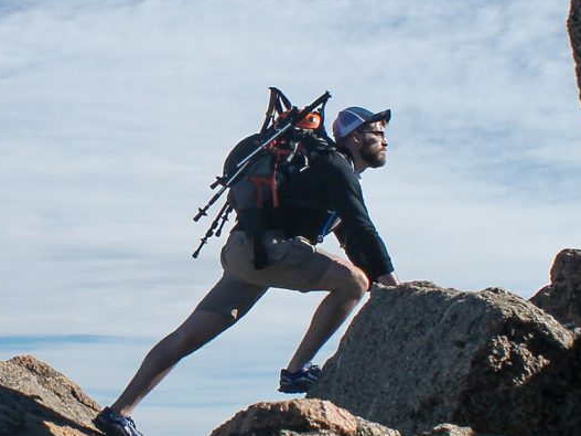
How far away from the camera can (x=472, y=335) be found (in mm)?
11950

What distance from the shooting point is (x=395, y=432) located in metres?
9.37

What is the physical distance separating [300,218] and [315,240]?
0.40 meters

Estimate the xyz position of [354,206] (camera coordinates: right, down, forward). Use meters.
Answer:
(0.81, -0.14, 14.67)

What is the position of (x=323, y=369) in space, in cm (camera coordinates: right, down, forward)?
(43, 195, 1491)

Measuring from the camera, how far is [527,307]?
40.3ft

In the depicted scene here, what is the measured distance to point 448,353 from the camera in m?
12.0

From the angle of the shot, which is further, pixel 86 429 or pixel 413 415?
pixel 86 429

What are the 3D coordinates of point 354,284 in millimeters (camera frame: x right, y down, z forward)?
(810, 838, 14668)

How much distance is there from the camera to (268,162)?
47.6ft

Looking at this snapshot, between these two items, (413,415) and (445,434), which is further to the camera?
(413,415)

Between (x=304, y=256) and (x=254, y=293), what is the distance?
2.94ft

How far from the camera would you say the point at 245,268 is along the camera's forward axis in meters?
14.4

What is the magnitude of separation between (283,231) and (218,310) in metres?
1.30

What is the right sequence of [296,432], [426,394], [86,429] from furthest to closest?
[86,429] > [426,394] > [296,432]

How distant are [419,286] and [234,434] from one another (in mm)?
5257

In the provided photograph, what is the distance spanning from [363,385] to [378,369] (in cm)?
33

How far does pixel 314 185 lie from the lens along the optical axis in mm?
14554

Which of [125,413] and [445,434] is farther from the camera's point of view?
[125,413]

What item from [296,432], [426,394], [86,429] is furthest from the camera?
[86,429]

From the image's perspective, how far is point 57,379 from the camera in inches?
629

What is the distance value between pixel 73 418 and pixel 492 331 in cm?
570

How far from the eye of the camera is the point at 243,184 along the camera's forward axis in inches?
568
